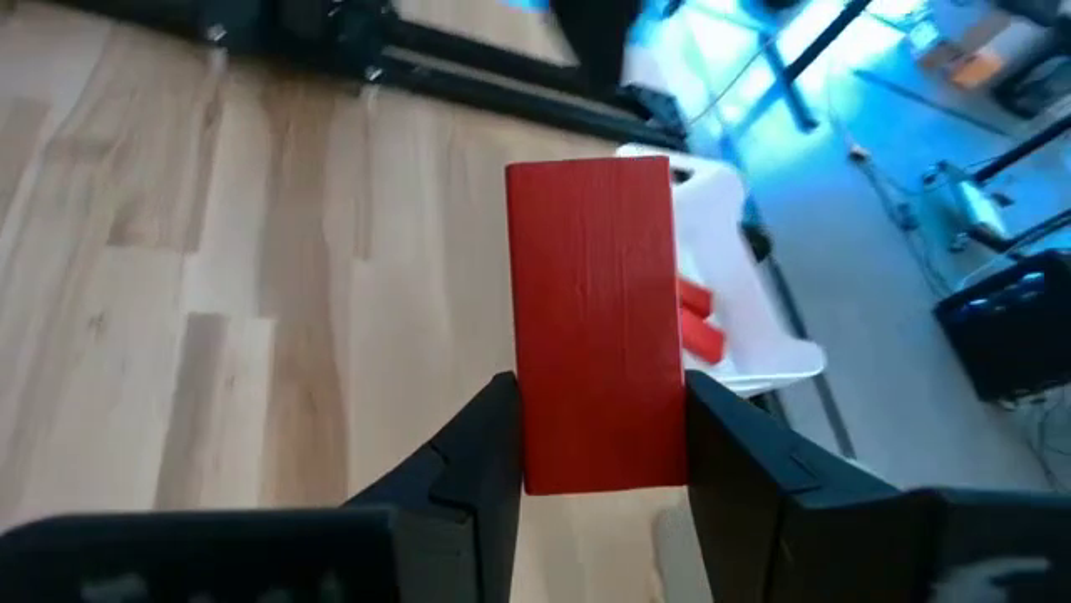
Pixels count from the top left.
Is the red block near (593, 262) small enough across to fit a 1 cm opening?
No.
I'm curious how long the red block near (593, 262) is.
Roughly 6.1 cm.
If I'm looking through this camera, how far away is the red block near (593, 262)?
The red block near (593, 262) sits about 10.1 cm away.
